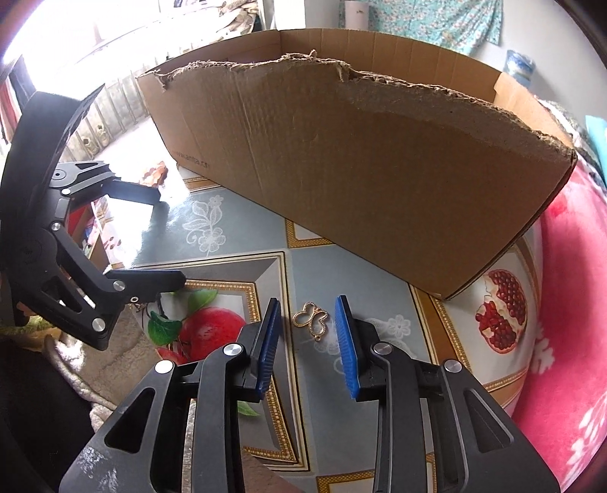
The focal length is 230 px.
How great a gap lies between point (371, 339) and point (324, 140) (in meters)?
0.083

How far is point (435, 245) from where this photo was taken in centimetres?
9.7

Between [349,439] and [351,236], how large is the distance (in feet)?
0.374

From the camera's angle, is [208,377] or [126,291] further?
[126,291]

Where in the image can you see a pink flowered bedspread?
(569,303)

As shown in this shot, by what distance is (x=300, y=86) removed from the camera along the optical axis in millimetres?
73

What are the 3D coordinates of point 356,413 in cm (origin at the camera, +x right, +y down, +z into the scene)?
(2.4, 8.4, 9.6)

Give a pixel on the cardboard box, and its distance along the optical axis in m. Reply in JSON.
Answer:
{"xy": [342, 159], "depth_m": 0.094}

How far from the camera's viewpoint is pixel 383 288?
0.134m

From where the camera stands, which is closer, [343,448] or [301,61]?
[301,61]

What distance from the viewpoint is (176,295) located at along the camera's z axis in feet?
0.447

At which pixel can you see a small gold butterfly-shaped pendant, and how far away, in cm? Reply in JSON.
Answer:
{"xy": [313, 321], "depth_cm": 12.6}

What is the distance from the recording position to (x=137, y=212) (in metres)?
0.183

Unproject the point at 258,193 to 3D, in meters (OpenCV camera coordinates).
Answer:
(-0.036, -0.040, 0.160)

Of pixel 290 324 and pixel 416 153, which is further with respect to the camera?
pixel 290 324

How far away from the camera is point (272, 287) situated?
138 mm

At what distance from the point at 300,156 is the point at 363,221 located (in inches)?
1.79

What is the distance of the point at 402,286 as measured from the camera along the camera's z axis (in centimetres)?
13.4

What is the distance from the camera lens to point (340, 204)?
11.8cm

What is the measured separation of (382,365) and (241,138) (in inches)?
5.24
